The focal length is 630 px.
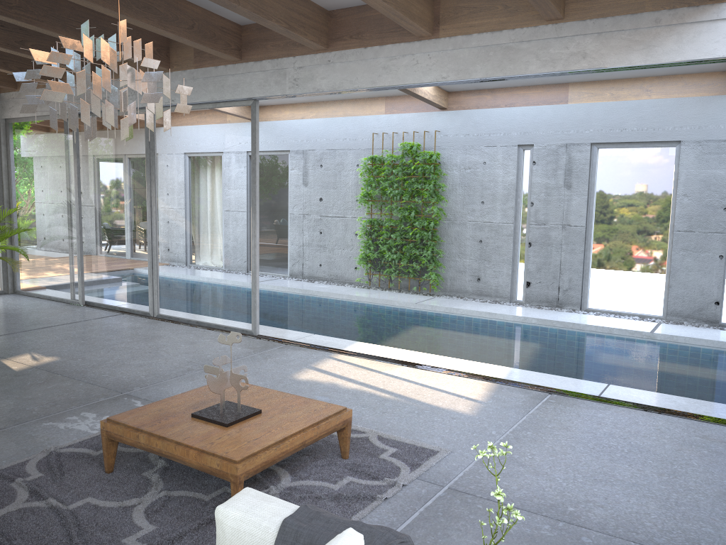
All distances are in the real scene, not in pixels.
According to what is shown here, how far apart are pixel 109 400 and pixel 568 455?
3.55 metres

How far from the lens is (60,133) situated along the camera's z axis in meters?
9.04

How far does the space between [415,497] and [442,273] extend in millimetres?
7251

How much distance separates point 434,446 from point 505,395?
4.49 ft

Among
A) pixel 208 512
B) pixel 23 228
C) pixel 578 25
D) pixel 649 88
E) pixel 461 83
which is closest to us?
pixel 208 512

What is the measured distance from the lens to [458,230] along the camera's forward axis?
10406 millimetres

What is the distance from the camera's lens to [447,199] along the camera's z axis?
33.8 feet

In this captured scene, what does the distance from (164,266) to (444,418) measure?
482cm

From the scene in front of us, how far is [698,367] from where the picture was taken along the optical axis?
6.71m

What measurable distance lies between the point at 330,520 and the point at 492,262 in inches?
325

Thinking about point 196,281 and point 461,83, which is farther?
point 196,281

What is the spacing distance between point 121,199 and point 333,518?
7.31 m

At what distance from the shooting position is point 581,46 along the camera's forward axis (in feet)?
16.6

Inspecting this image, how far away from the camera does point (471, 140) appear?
1013cm

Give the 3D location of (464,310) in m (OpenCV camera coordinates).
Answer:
(1.52, 0.57, 9.41)

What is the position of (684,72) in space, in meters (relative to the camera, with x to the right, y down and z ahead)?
(4.32, -2.68, 8.44)

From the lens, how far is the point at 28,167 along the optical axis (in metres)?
9.56

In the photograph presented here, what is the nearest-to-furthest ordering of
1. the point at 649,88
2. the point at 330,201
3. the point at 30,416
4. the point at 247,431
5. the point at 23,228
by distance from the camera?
the point at 247,431
the point at 30,416
the point at 649,88
the point at 23,228
the point at 330,201

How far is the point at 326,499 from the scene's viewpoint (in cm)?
350

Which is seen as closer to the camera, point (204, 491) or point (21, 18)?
point (204, 491)

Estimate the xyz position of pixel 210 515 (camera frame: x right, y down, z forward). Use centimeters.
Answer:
(-79, 126, 326)

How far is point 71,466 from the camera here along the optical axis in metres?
3.86

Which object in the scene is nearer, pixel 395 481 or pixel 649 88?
pixel 395 481
